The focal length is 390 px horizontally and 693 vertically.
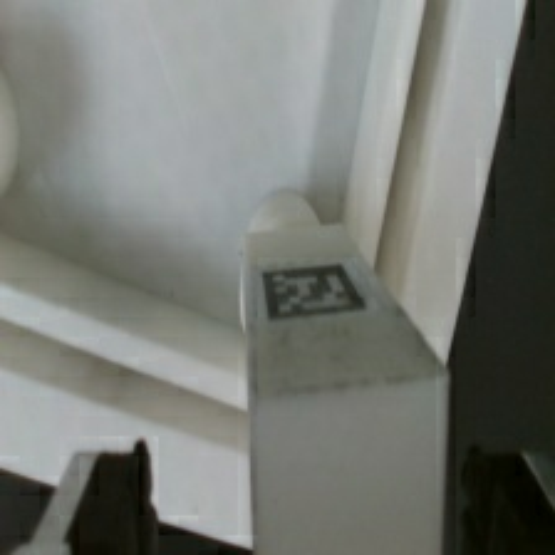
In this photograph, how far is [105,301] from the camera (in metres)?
0.136

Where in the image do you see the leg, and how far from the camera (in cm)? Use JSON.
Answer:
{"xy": [340, 348], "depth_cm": 6.7}

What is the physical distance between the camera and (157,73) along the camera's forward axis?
0.458 ft

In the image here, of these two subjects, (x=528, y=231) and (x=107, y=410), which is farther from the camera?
(x=528, y=231)

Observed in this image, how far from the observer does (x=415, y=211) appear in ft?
0.419

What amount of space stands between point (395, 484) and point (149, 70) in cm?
11.6

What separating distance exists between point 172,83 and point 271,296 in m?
0.079

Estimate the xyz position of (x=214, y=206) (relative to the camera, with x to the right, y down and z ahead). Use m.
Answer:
(-0.025, -0.014, 0.148)

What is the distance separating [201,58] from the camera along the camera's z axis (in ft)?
0.460

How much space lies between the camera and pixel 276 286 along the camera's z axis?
88 millimetres

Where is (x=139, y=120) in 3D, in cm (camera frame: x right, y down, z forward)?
(-5.1, -3.1, 14.1)

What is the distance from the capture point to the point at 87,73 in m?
0.138

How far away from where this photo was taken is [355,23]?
0.468ft

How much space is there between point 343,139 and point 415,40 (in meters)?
0.036

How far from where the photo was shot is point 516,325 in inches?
6.61

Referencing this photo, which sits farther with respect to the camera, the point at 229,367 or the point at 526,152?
the point at 526,152

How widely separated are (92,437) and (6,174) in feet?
0.193

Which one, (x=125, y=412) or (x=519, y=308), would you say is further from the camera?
(x=519, y=308)
